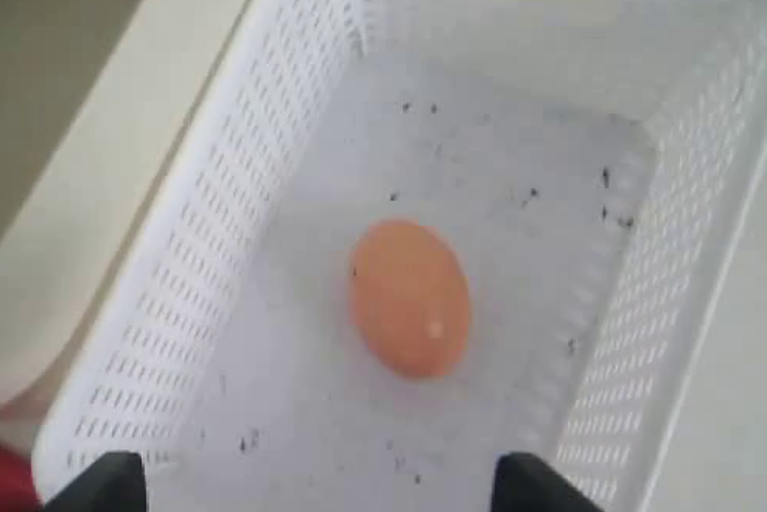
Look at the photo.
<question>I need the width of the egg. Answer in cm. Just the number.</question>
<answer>4.4</answer>
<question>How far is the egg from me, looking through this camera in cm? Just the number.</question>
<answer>28.1</answer>
